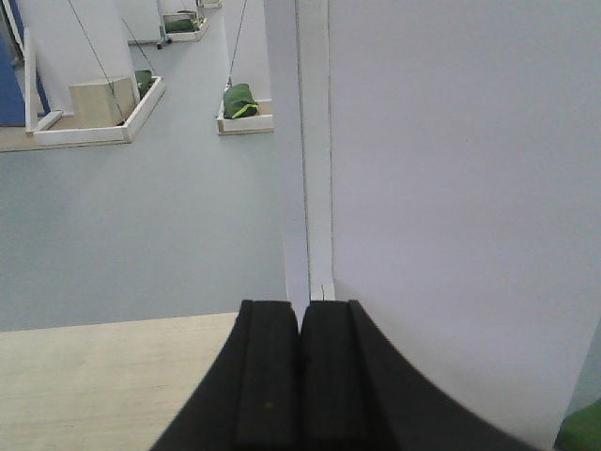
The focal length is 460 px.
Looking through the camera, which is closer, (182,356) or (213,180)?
(182,356)

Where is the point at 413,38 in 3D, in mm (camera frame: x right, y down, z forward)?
(113, -170, 463)

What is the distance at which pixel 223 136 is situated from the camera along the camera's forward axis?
2809mm

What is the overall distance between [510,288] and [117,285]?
1.328 metres

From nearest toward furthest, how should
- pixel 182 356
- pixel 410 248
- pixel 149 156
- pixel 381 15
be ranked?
pixel 381 15 → pixel 410 248 → pixel 182 356 → pixel 149 156

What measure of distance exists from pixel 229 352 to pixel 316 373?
0.017 meters

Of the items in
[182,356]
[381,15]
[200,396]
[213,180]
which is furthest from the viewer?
[213,180]

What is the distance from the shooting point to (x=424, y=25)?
458 millimetres

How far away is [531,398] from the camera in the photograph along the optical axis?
74.1cm

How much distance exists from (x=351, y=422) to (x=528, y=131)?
520 millimetres

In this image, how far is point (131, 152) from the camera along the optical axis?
2663 millimetres

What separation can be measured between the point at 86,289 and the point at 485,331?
4.407 feet

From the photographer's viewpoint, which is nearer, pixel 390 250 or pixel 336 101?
pixel 336 101

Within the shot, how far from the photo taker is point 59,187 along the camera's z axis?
2.299 meters

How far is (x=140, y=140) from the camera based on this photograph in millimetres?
2823

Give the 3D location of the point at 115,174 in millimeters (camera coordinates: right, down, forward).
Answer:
(-949, -183, 2411)

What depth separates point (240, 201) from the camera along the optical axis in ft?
6.819

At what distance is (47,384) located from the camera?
3.978 feet

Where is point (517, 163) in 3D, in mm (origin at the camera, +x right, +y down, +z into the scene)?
(251, -53, 538)

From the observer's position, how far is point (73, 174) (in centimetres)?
244.0

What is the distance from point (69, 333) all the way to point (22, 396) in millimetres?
223

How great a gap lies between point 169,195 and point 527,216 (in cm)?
182.3

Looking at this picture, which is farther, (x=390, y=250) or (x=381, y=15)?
(x=390, y=250)
